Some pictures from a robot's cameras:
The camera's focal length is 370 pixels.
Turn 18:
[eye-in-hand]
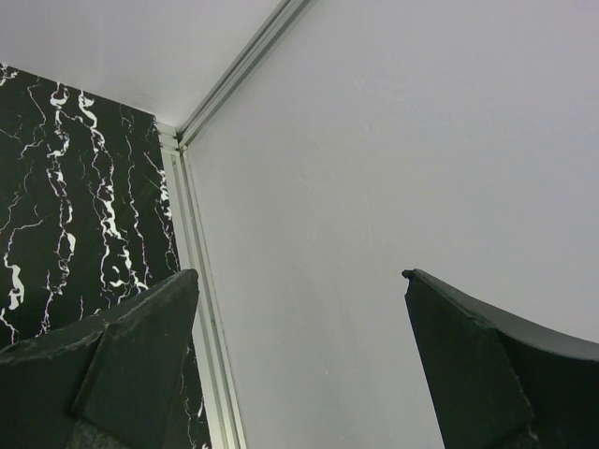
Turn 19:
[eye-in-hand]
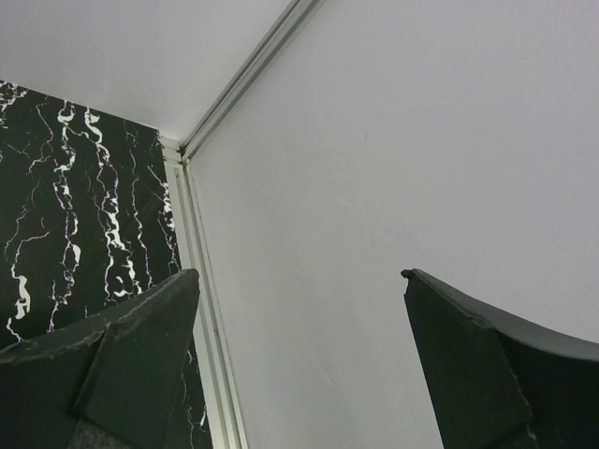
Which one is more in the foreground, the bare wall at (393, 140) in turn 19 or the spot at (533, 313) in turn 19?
The spot at (533, 313) in turn 19.
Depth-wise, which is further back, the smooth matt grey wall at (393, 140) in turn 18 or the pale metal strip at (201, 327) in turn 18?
The pale metal strip.
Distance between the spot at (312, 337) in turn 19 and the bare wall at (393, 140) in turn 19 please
27.6 cm.
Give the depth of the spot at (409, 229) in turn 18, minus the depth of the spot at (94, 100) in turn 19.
-20.4 cm.
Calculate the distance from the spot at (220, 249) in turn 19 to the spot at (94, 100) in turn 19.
32.9 cm.
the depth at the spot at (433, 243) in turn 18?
39.1 cm.
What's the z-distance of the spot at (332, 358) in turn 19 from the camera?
47.0 cm.
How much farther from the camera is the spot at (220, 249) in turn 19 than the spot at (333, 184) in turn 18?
17.1 cm.
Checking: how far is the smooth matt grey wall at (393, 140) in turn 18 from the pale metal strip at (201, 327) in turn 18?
38.5 cm.
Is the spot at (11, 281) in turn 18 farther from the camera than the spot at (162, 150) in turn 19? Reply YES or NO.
NO.
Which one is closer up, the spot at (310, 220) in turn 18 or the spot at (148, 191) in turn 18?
The spot at (310, 220) in turn 18.
